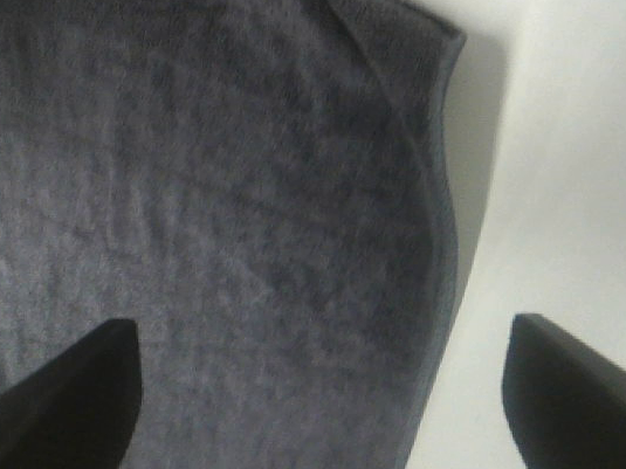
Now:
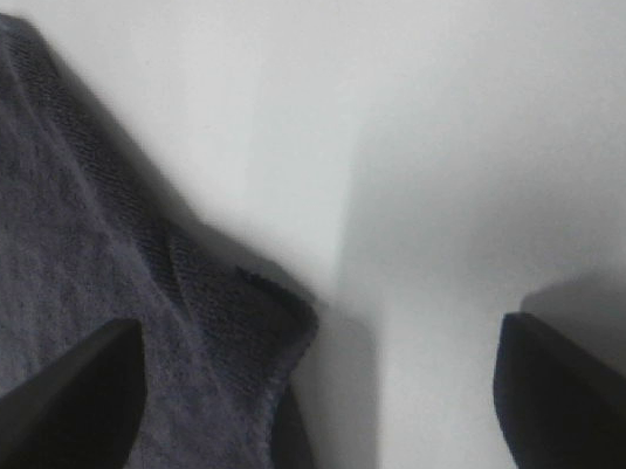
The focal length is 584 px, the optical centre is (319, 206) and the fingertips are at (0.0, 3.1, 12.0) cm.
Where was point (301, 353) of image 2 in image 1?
[458, 51]
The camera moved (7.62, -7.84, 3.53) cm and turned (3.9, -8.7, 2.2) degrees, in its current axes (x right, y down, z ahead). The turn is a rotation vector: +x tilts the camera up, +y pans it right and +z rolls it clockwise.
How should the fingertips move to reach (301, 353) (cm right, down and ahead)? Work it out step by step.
Match in image 1: (458, 51)
Lens distortion: small
With the camera's turn undone = (458, 51) rotated by (-3.9, 8.7, -2.2) degrees = (547, 79)
Shift in y = 79 - 353 = -274 px
Pixels from centre = 79 - 206 = -127 px
Depth = (focal length * move down - pixels from centre * move ahead) / shift = (584 * (-7.84) - (-127) * 3.53) / (-274) = (-4578.56 - (-448.31)) / (-274) = -4130.25 / (-274) = 15.1 cm
Right of the camera = (x - centre x) * depth / focal length = (301 - 319) * 15.1 / 584 = -0.5 cm
Down from the camera = (y - centre y) * depth / focal length = (353 - 206) * 15.1 / 584 = 3.8 cm
Offset = (right, down, depth) - fingertips = (-0.5, 3.8, 15.1) - (0.0, 3.1, 12.0) = (-0.5, 0.7, 3.1) cm
Between the fingers? no
